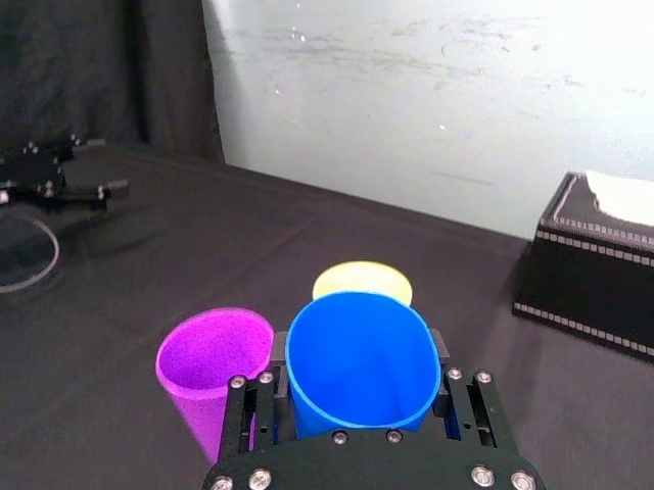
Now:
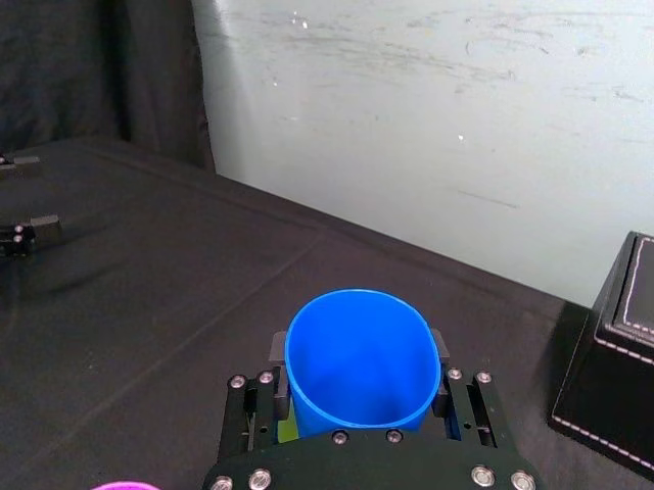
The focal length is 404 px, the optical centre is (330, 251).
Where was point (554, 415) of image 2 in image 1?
[515, 303]
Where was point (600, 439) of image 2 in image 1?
[548, 314]
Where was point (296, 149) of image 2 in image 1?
[298, 149]
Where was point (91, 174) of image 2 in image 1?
[123, 169]
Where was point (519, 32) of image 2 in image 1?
[484, 35]
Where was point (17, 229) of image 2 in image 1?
[99, 189]
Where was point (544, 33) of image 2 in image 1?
[504, 35]
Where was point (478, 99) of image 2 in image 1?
[455, 93]
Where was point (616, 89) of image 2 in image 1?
[565, 77]
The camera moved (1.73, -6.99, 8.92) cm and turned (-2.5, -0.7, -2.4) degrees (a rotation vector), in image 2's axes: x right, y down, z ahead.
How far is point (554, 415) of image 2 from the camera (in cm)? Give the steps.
Match in image 1: (515, 303)
Lens distortion: small
Without the rotation = (515, 303) rotated by (2.5, 0.7, 2.4) degrees = (518, 293)
Parallax in y = 293 - 415 = -122 px
Pixels from centre = 293 - 251 = 42 px
Depth = (focal length * move down - pixels from centre * move ahead) / parallax = (404 * (-6.99) - 42 * 8.92) / (-122) = (-2823.96 - 374.64) / (-122) = -3198.6 / (-122) = 26.2 cm
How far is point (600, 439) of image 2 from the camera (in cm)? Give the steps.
Match in image 1: (548, 314)
Lens distortion: small
Without the rotation = (548, 314) rotated by (2.5, 0.7, 2.4) degrees = (551, 306)
Parallax in y = 306 - 439 = -133 px
Pixels from centre = 306 - 251 = 55 px
Depth = (focal length * move down - pixels from centre * move ahead) / parallax = (404 * (-6.99) - 55 * 8.92) / (-133) = (-2823.96 - 490.6) / (-133) = -3314.56 / (-133) = 24.9 cm
